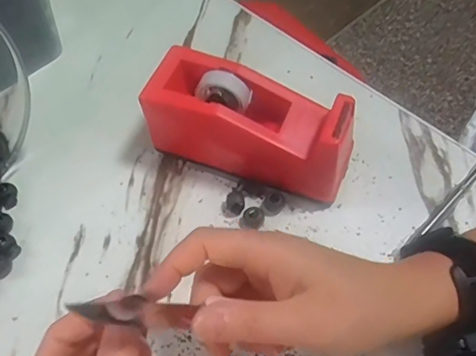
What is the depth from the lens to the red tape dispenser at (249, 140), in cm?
35.5
